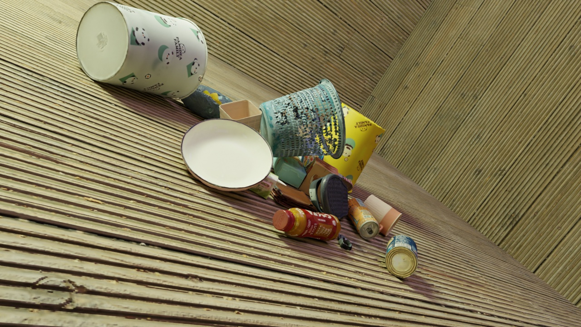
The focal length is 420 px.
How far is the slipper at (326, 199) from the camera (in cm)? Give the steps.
Edges: (339, 176), (339, 219)
Actual size across the line of sight ≈ 11.1 cm
Size in pixels = 219 − 176 = 43 px
Depth = focal length × actual size ÷ size in pixels = 420 × 11.1 ÷ 43 = 108.4 cm
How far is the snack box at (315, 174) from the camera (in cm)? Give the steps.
Edges: (299, 190), (333, 167)
Actual size across the line of sight ≈ 11.7 cm
Size in pixels = √((333 − 299)² + (190 − 167)²) = 41 px
Depth = focal length × actual size ÷ size in pixels = 420 × 11.7 ÷ 41 = 119.9 cm
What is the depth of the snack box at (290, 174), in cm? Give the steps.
Edges: (274, 172), (306, 172)
Actual size across the line of sight ≈ 9.5 cm
Size in pixels = 306 − 274 = 32 px
Depth = focal length × actual size ÷ size in pixels = 420 × 9.5 ÷ 32 = 124.7 cm
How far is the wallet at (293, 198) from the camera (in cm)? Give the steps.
Edges: (271, 192), (315, 208)
Actual size across the line of sight ≈ 11.5 cm
Size in pixels = √((315 − 271)² + (208 − 192)²) = 47 px
Depth = focal length × actual size ÷ size in pixels = 420 × 11.5 ÷ 47 = 102.8 cm
